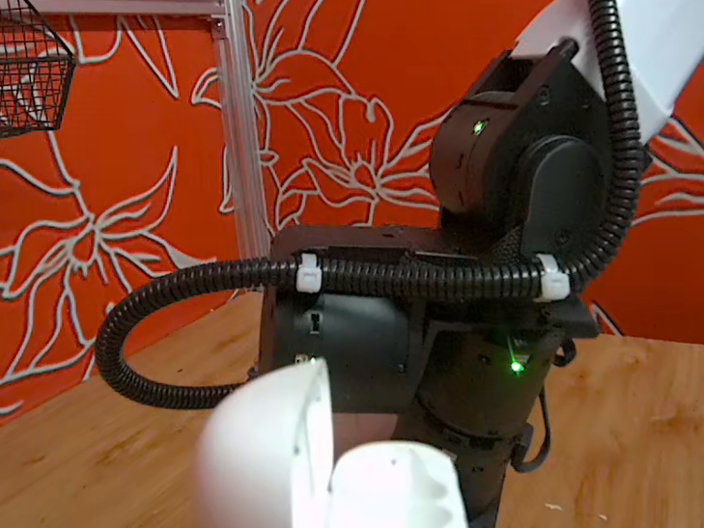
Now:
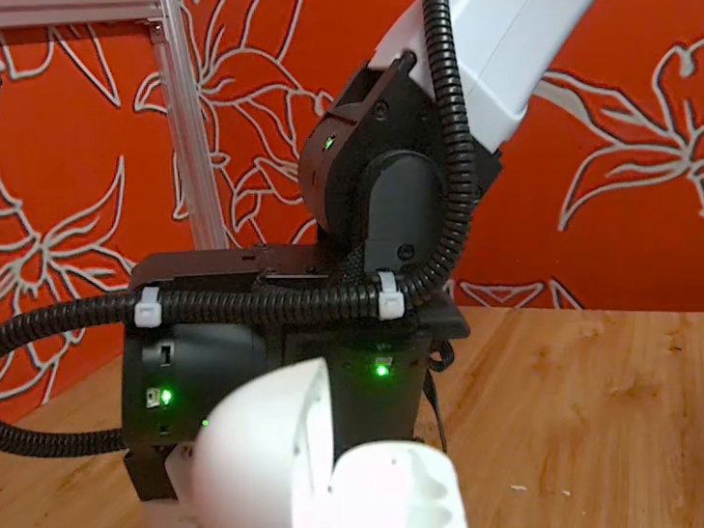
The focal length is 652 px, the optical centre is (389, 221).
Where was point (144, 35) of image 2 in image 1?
[206, 30]
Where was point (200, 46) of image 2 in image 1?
[258, 45]
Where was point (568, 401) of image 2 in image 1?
[607, 425]
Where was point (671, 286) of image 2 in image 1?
out of view
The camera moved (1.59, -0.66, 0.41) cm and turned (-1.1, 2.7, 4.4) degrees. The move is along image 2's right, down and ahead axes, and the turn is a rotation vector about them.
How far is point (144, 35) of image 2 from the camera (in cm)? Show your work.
Match in image 1: (206, 30)
Lens distortion: small, but non-square pixels can throw off triangulation
Depth by eye ≈ 89.9 cm
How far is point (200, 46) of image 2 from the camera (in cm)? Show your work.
Match in image 1: (258, 45)
Lens distortion: small, but non-square pixels can throw off triangulation
Depth by eye ≈ 91.9 cm
